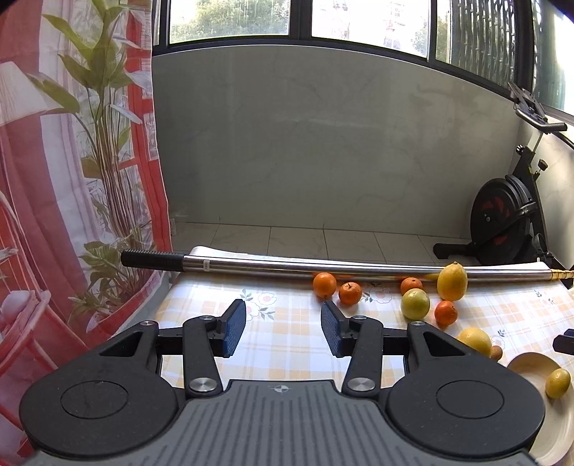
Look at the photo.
Grasp planning: width of the orange at pixel 349,291? [millimeters] Just the number.
36

